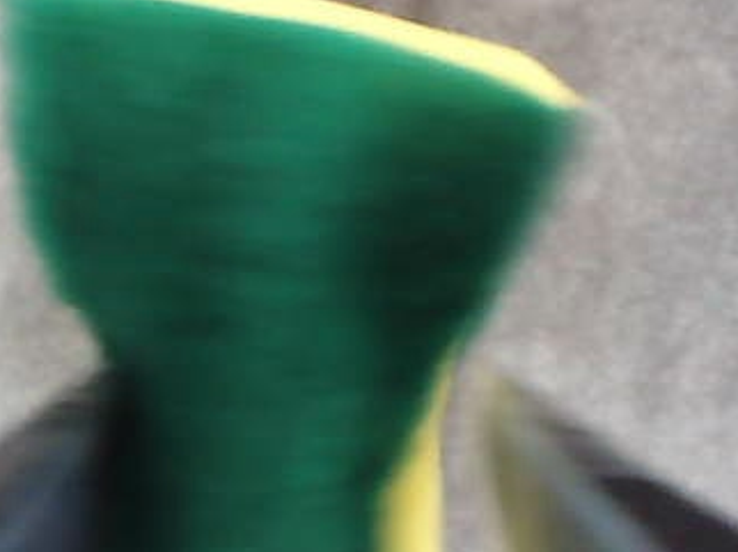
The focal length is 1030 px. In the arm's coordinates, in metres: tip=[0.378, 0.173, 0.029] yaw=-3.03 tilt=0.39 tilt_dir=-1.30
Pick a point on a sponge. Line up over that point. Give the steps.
Sponge: pixel (285, 188)
Where the gripper would land: (299, 395)
Offset right in the picture ≈ 0.000 m
Offset up in the picture ≈ 0.026 m
Picture right, in the arm's axes = (cos(yaw), sin(yaw)) = (cos(-3.03), sin(-3.03)) = (-0.994, -0.111)
Picture up, in the arm's axes = (-sin(yaw), cos(yaw)) = (0.111, -0.994)
Move = offset right × picture right + offset up × picture up = 0.000 × (-0.994, -0.111) + 0.026 × (0.111, -0.994) = (0.003, -0.026) m
New position = tip + move = (0.378, 0.173) + (0.003, -0.026) = (0.381, 0.147) m
Distance to move = √(0.003² + (-0.026)²) = 0.026 m
Lined up before the move (within 0.02 m)? 0.026 ≥ 0.02, so no
